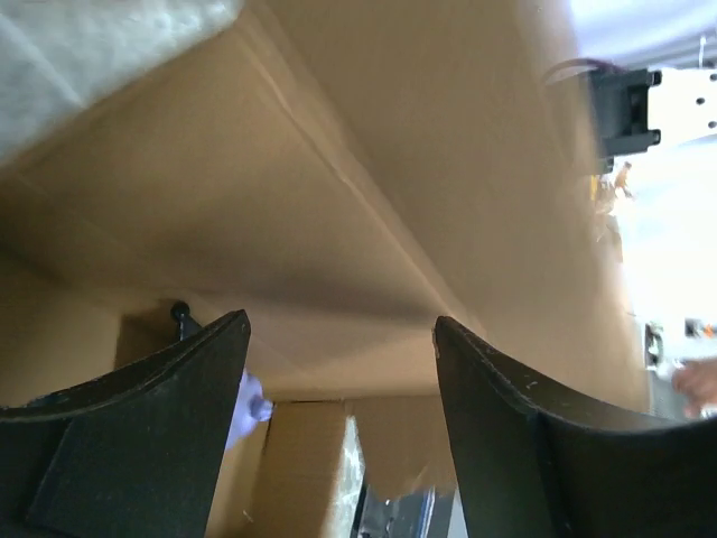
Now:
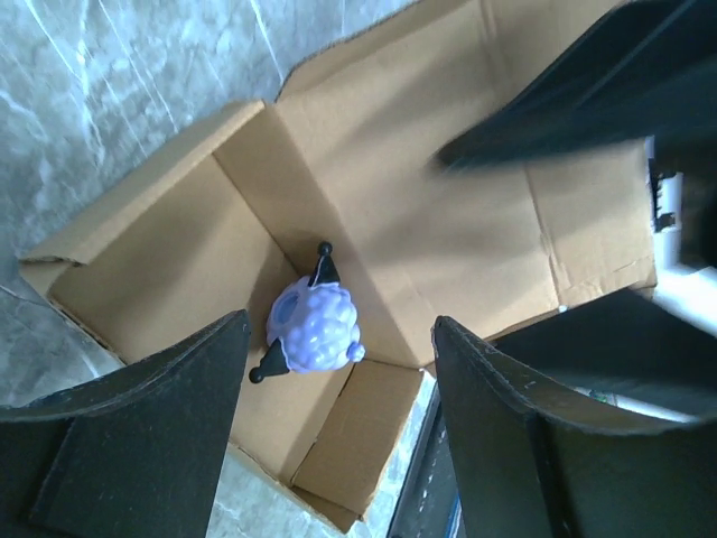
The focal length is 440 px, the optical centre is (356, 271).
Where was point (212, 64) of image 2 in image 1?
out of view
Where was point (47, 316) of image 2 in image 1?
out of view
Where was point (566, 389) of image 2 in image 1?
on the gripper
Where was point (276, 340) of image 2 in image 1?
hidden
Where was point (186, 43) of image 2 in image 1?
out of view
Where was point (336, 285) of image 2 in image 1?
hidden
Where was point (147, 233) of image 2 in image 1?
out of view
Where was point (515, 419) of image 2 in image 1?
on the gripper
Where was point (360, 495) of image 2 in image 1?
out of view
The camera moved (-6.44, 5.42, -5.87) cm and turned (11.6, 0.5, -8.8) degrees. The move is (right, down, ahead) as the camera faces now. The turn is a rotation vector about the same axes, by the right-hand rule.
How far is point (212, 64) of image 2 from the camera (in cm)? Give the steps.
Match in image 1: out of view, so can't triangulate
Depth ≈ 20.8 cm
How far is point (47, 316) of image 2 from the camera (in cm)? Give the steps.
Match in image 1: out of view, so can't triangulate
Depth ≈ 15.7 cm
